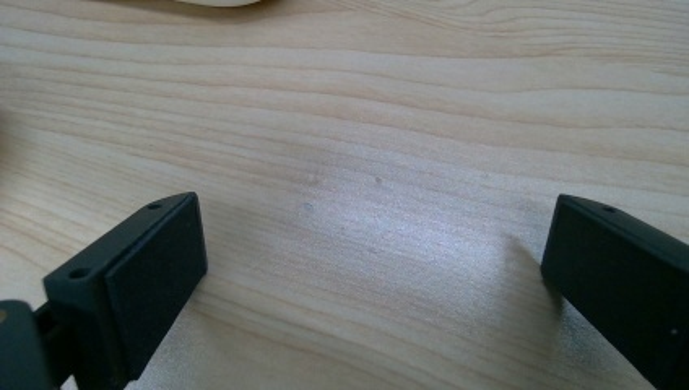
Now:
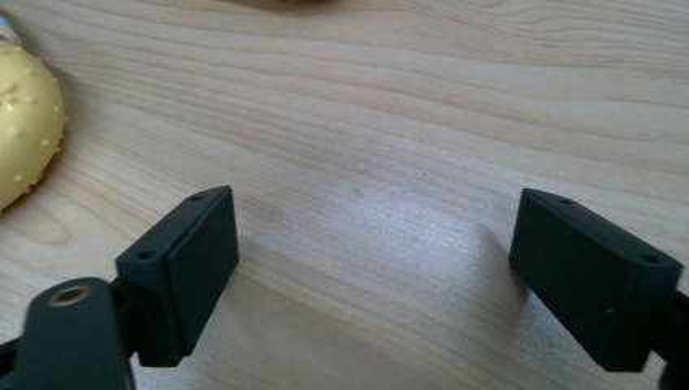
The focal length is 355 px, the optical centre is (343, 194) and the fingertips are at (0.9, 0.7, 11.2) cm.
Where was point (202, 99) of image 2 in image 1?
[138, 119]
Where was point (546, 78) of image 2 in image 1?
[499, 71]
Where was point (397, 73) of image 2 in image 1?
[344, 76]
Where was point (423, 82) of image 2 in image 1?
[372, 83]
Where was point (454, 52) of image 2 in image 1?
[402, 50]
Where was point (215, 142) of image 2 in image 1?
[153, 164]
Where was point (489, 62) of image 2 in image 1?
[440, 58]
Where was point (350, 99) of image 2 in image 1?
[296, 107]
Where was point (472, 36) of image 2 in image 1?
[420, 32]
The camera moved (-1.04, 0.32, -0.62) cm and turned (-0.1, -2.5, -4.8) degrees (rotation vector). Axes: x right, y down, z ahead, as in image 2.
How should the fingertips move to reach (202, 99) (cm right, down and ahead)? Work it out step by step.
Match in image 1: (138, 119)
Lens distortion: small
With the camera's turn undone = (138, 119) rotated by (0.1, 2.5, 4.8) degrees = (165, 104)
Parallax in x = 165 - 202 = -37 px
Pixels from centre = 165 - 343 = -178 px
Depth = (focal length * move right - pixels from centre * move ahead) / parallax = (355 * (-1.04) - (-178) * (-0.62)) / (-37) = (-369.2 - 110.36) / (-37) = -479.56 / (-37) = 13.0 cm
Right of the camera = (x - centre x) * depth / focal length = (202 - 343) * 13.0 / 355 = -5.2 cm
Down from the camera = (y - centre y) * depth / focal length = (99 - 194) * 13.0 / 355 = -3.5 cm
Offset = (right, down, depth) - fingertips = (-5.2, -3.5, 13.0) - (0.9, 0.7, 11.2) = (-6.1, -4.2, 1.8) cm
Is that point where the fingertips would close? no
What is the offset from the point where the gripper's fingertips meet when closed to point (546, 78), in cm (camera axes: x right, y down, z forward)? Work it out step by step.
Match in image 1: (499, 71)
Lens distortion: small
With the camera's turn undone = (499, 71) rotated by (0.1, 2.5, 4.8) degrees = (528, 82)
Parallax in x = 528 - 546 = -18 px
Pixels from centre = 528 - 343 = 185 px
Depth = (focal length * move right - pixels from centre * move ahead) / parallax = (355 * (-1.04) - 185 * (-0.62)) / (-18) = (-369.2 - (-114.7)) / (-18) = -254.5 / (-18) = 14.1 cm
Right of the camera ≈ 8.2 cm
Down from the camera ≈ -4.7 cm
Offset = (right, down, depth) - fingertips = (8.2, -4.7, 14.1) - (0.9, 0.7, 11.2) = (7.3, -5.4, 2.9) cm
Is that point where the fingertips would close? no
